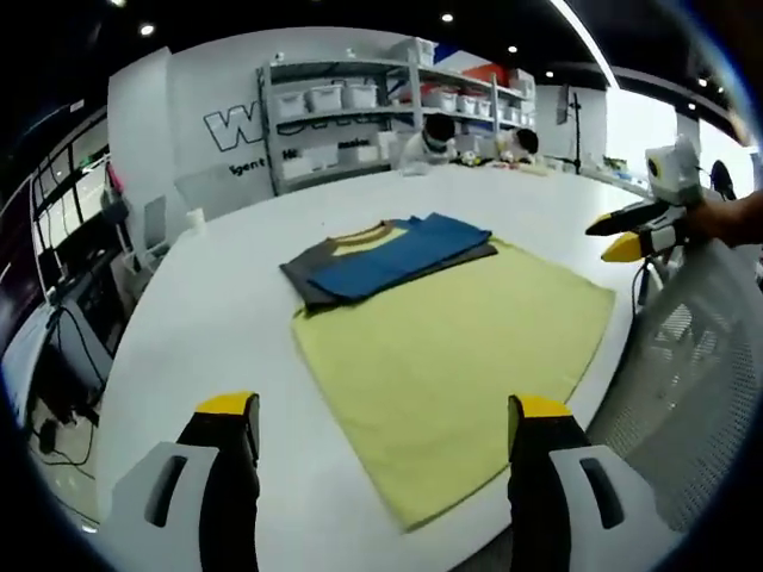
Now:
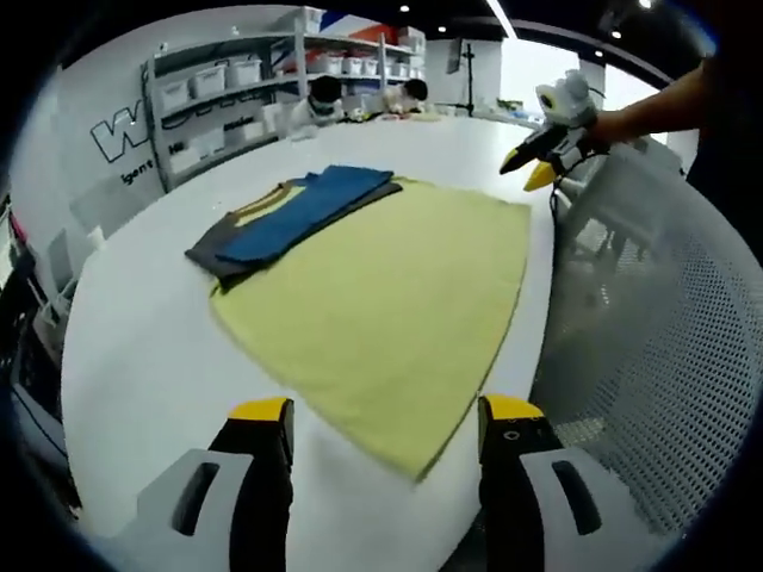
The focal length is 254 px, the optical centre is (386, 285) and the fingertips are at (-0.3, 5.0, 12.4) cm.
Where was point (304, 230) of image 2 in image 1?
[396, 277]
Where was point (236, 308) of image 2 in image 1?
[315, 335]
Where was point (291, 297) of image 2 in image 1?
[367, 340]
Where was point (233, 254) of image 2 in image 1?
[323, 283]
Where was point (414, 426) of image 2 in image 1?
[431, 486]
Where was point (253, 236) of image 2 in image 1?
[346, 270]
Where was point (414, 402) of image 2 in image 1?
[440, 466]
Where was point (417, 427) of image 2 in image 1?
[433, 488]
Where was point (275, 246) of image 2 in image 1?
[365, 286]
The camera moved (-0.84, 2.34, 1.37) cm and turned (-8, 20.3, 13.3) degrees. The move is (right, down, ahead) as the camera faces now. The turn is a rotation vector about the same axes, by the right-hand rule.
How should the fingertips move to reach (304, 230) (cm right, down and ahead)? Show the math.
In image 1: (396, 277)
Lens distortion: too large to triangulate
Depth ≈ 29.0 cm
Right of the camera ≈ -9.8 cm
Down from the camera ≈ -6.6 cm
Offset = (right, down, depth) - fingertips = (-9.8, -6.6, 29.0) - (-0.3, 5.0, 12.4) = (-9.5, -11.6, 16.6) cm
Would closing now pinch that exact spot? no
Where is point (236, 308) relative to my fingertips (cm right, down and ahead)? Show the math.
In image 1: (315, 335)
Lens distortion: large, but it has little effect on this depth
With the camera's turn undone = (315, 335) rotated by (8, -20.3, -13.3) degrees = (219, 333)
Disparity in y = 333 - 308 = 25 px
Pixels from centre = 333 - 285 = 48 px
Depth = (focal length × move down - pixels from centre × move ahead) / disparity = (254 × 2.34 - 48 × 1.37) / 25 = (594.36 - 65.76) / 25 = 528.6 / 25 = 21.1 cm
Right of the camera ≈ -14.3 cm
Down from the camera ≈ 2.2 cm
Offset = (right, down, depth) - fingertips = (-14.3, 2.2, 21.1) - (-0.3, 5.0, 12.4) = (-14.0, -2.8, 8.7) cm
Would closing now pinch that exact spot? no
